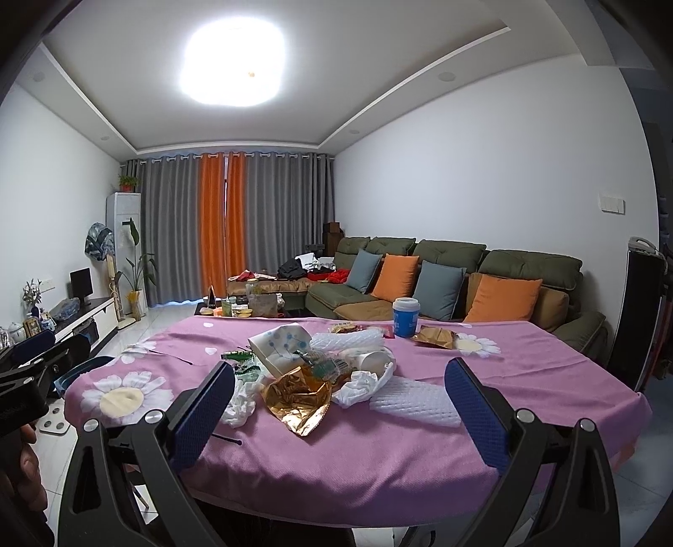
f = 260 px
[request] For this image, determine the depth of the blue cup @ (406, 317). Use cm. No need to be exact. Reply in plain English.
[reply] Its depth is about 53 centimeters.
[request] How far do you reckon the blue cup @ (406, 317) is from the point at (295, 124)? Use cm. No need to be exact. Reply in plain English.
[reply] They're about 328 centimeters apart.
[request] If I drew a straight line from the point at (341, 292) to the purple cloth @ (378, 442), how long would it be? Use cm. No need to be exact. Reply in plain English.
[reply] ~208 centimeters
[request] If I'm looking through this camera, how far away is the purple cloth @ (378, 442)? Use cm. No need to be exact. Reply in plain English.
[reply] Maybe 24 centimeters.
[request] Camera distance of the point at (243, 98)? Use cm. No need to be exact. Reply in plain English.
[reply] Approximately 198 centimeters.
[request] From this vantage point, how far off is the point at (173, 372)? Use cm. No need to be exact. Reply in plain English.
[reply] Roughly 35 centimeters from the viewpoint.
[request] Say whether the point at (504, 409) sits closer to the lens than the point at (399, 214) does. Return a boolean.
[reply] true
